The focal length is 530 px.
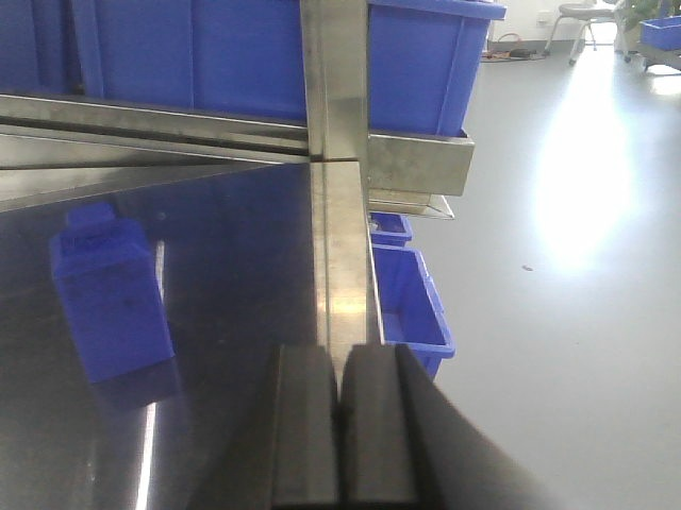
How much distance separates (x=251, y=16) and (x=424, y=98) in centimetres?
20.4

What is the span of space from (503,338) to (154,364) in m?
1.24

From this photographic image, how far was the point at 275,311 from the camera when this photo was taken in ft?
1.06

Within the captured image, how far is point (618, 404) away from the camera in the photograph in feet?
3.90

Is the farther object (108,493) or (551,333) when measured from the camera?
(551,333)

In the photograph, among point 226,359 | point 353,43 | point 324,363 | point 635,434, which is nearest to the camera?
point 324,363

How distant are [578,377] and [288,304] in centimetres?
115.0

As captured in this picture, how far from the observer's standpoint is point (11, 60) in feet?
2.01

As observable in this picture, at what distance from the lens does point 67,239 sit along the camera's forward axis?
0.26 meters

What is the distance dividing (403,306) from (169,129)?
732 millimetres

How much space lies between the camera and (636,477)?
1030 mm

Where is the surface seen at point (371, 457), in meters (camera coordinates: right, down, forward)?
(0.005, 0.035, 0.082)

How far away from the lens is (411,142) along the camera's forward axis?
0.58 meters

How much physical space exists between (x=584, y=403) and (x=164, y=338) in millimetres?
1164

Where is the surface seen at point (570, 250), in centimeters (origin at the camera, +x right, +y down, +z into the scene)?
(77.1, 5.0, 175.2)

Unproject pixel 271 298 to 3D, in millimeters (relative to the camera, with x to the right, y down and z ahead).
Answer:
(-44, 41, 338)

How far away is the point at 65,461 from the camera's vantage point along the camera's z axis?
23.5cm

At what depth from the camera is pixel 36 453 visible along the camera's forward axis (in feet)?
0.78

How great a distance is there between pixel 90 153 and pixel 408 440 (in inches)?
22.22

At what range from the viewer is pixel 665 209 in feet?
6.43

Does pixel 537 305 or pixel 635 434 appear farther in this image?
pixel 537 305

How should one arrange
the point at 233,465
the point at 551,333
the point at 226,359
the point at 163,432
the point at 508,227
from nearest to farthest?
the point at 233,465
the point at 163,432
the point at 226,359
the point at 551,333
the point at 508,227

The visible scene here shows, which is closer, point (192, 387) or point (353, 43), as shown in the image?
point (192, 387)
